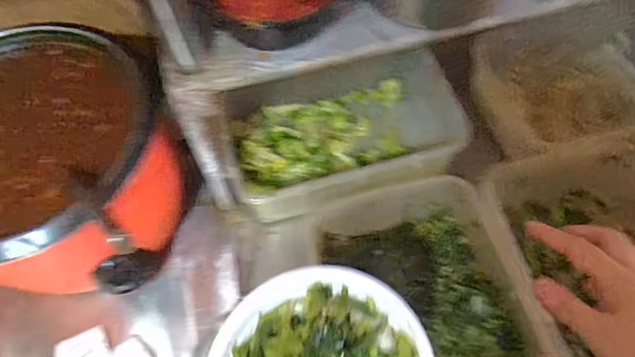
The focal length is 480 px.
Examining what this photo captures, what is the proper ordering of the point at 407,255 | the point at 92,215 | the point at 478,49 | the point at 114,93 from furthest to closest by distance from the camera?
the point at 478,49 → the point at 407,255 → the point at 114,93 → the point at 92,215

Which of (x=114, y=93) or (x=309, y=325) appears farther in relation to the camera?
(x=114, y=93)

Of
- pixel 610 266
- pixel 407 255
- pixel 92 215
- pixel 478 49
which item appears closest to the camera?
pixel 610 266

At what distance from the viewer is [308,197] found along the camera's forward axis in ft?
2.025

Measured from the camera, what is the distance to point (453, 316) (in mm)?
550

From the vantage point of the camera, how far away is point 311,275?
396mm

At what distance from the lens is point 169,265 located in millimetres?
658

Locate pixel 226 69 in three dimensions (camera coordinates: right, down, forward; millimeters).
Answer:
(-89, -106, 468)

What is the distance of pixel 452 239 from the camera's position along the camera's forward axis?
0.616 metres

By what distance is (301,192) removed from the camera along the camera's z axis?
0.618 metres

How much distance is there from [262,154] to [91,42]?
25.2 cm

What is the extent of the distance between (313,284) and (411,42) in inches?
10.46

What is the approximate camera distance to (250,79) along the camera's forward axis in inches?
18.18

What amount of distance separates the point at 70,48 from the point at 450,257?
0.522m

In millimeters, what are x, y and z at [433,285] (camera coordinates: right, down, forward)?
(144, 133, 594)

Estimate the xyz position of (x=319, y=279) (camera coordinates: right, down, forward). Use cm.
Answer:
(0.2, 8.3, 39.3)

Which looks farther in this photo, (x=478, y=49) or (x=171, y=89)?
(x=478, y=49)

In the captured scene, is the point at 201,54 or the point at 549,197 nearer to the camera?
the point at 201,54

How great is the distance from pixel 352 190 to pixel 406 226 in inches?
3.34

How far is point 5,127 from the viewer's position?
51.7 centimetres

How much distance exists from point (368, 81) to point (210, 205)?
319mm

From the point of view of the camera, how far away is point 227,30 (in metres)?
0.488

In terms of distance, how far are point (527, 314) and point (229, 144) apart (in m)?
0.402
